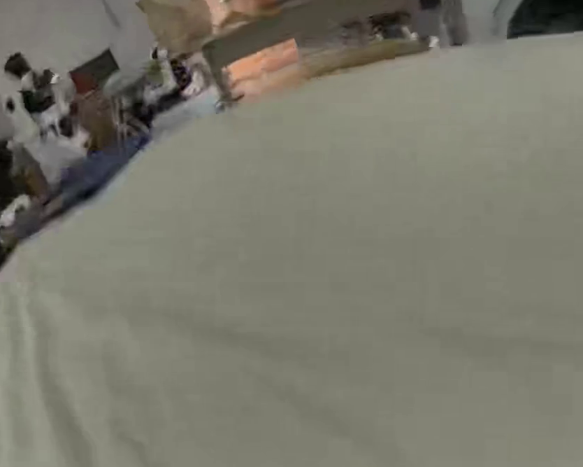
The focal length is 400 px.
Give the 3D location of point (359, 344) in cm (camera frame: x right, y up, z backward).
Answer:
(3.1, -5.1, -17.8)

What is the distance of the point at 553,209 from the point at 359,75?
513 millimetres

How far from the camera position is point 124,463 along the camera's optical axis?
184 mm

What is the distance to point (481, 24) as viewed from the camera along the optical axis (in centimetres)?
96.1

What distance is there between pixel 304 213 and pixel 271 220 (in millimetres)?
28

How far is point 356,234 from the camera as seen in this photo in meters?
0.251

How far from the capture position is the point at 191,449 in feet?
0.563

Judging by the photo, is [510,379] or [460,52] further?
[460,52]

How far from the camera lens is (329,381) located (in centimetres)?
16.8

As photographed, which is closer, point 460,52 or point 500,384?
point 500,384

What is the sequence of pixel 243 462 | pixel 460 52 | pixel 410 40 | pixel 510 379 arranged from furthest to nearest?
pixel 410 40
pixel 460 52
pixel 243 462
pixel 510 379

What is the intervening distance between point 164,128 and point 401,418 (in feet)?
12.410

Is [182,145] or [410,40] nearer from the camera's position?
[182,145]

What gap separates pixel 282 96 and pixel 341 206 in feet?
1.579

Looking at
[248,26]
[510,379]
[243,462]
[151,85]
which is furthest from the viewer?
[151,85]

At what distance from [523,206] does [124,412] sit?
10.57 inches

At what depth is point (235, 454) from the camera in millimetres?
160

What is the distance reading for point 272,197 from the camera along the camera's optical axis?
0.347m

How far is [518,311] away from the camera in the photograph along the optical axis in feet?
0.504

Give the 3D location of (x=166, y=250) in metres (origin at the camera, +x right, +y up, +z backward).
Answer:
(-0.113, -0.011, -0.356)

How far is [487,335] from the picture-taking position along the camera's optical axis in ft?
0.494

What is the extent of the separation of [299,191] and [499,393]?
23.9cm

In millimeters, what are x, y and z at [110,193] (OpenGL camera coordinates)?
(-306, 78, -650)
